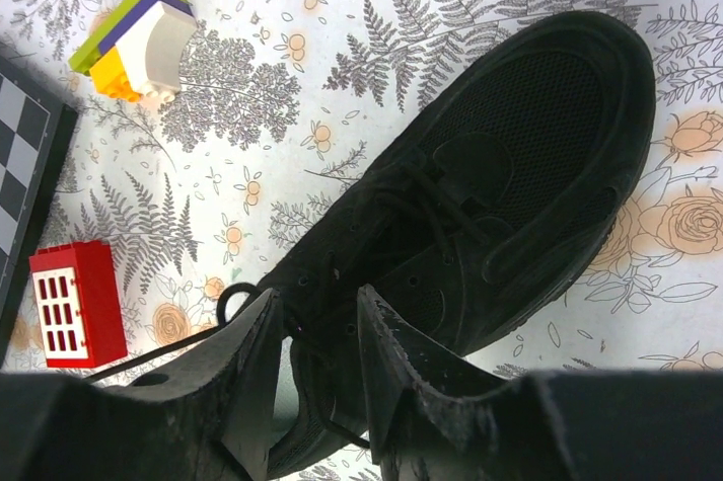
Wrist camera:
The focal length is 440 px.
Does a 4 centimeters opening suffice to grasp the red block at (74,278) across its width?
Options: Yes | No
No
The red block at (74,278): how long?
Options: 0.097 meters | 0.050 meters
0.097 meters
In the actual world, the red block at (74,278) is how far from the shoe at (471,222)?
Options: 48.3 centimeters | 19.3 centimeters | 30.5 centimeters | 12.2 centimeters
30.5 centimeters
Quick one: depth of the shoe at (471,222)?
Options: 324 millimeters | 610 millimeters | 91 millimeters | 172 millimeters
172 millimeters
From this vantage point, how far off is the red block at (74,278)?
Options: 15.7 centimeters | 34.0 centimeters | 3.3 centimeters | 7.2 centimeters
34.0 centimeters
